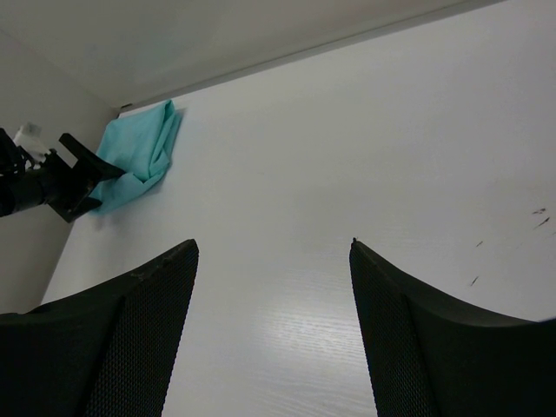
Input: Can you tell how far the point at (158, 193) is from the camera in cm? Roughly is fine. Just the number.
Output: 61
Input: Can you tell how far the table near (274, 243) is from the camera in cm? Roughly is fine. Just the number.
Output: 45
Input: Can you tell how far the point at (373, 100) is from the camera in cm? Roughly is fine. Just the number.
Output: 46
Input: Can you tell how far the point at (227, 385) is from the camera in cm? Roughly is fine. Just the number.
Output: 40
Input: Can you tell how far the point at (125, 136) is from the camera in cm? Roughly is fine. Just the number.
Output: 71
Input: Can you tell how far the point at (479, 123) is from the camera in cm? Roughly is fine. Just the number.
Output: 38
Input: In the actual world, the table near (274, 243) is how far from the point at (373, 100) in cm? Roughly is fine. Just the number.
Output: 24
